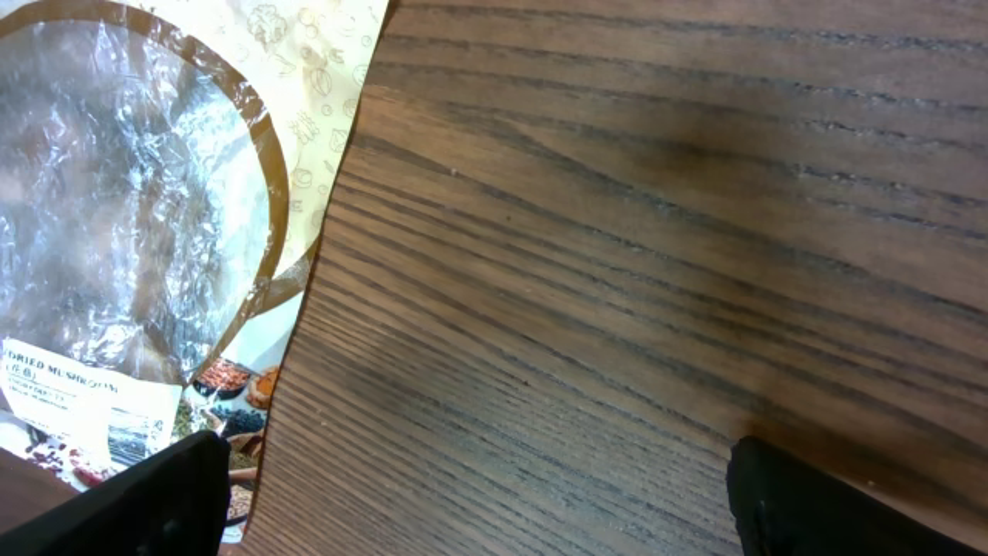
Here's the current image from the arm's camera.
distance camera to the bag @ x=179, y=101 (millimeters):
119
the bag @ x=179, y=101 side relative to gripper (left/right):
left
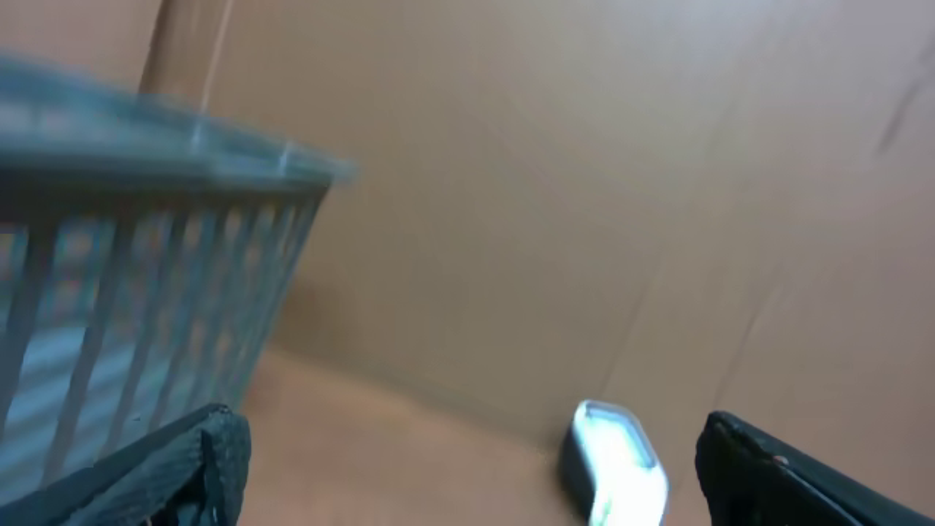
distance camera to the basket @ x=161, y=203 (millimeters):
208
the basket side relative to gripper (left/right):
left
